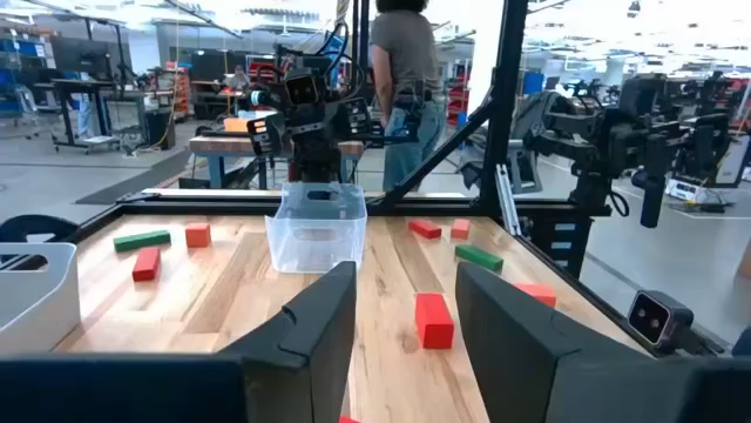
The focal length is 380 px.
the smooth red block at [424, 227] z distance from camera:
681 mm
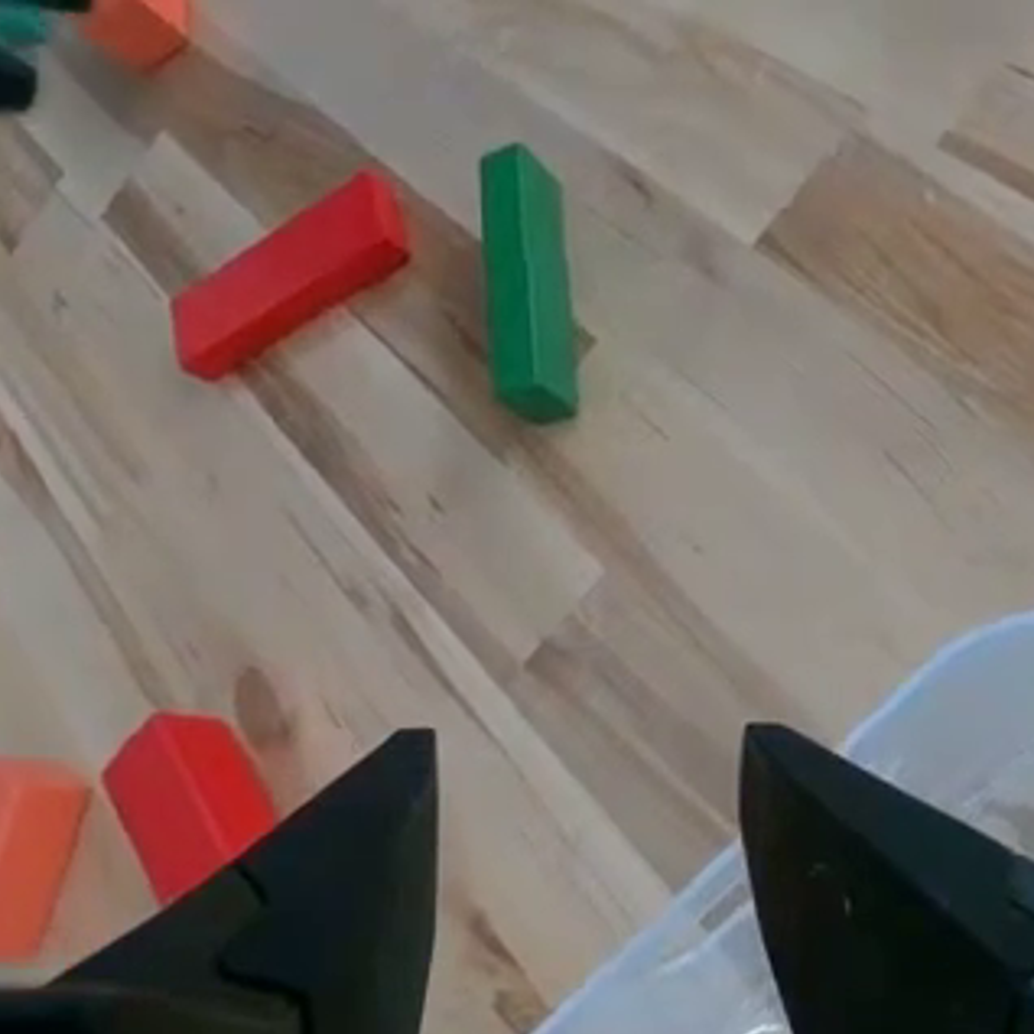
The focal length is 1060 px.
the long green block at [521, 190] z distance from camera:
295 mm
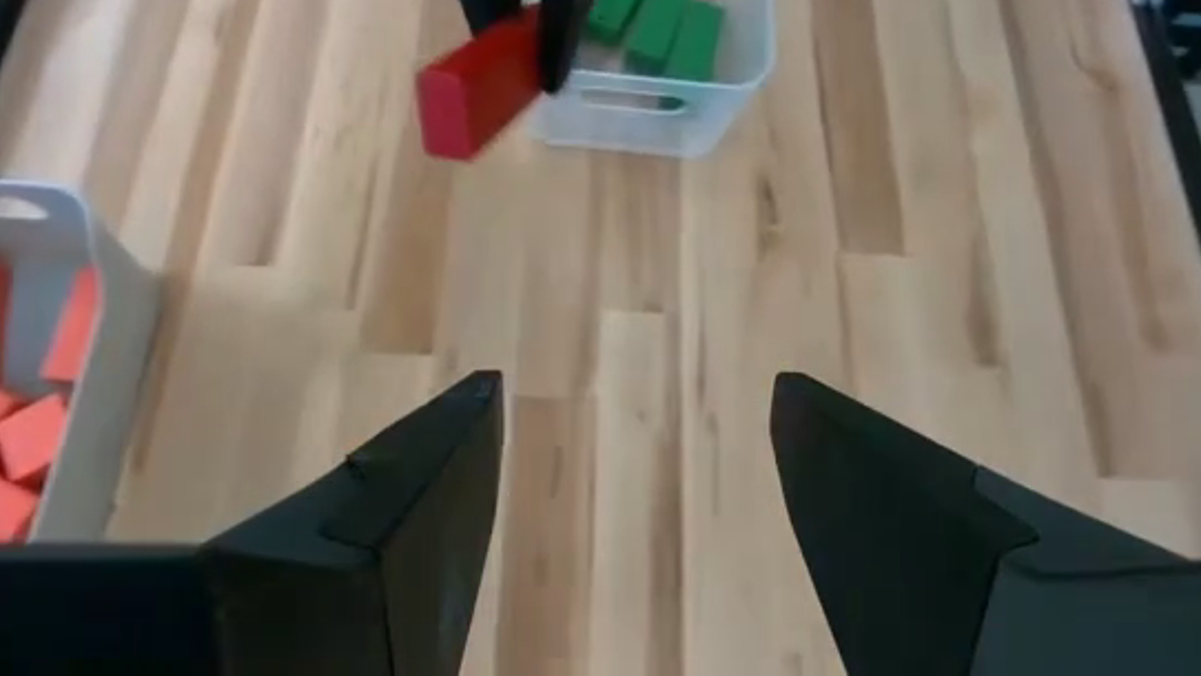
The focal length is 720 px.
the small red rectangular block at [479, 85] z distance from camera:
183 mm
